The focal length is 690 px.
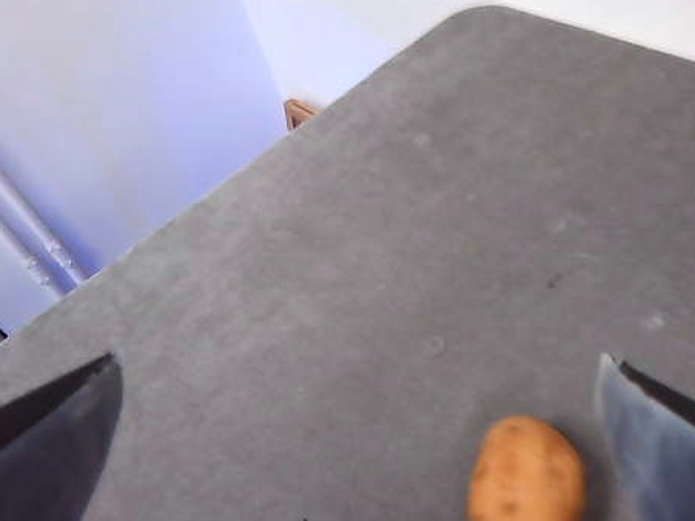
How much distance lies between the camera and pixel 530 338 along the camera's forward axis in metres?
0.498

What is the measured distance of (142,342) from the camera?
1.955 ft

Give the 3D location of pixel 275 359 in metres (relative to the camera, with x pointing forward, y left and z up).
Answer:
(0.548, 0.056, -0.078)

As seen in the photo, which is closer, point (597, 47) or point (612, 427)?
point (612, 427)

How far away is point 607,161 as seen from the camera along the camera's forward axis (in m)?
0.587

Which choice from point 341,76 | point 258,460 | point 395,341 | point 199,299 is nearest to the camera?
point 258,460

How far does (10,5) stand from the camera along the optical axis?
1050 mm

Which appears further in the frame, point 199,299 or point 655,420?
point 199,299

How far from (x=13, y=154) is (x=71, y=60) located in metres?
0.186

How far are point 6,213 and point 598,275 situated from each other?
105.2cm

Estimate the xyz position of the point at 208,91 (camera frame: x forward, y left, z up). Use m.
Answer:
(1.316, 0.262, 0.320)

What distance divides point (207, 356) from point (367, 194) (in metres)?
0.205

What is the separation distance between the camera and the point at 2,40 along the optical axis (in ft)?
3.512

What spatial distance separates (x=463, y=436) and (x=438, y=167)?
0.270 metres

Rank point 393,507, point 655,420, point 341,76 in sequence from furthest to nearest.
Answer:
point 341,76 > point 393,507 > point 655,420

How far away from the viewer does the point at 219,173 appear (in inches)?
56.39

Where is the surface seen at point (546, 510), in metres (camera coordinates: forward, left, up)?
(0.371, -0.105, -0.133)

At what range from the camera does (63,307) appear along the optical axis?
65.1cm

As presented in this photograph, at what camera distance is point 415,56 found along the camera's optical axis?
76.8cm

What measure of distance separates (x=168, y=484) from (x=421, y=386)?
0.627 ft

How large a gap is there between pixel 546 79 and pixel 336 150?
221mm

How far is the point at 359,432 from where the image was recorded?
48.7 centimetres

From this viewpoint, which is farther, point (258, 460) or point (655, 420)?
point (258, 460)
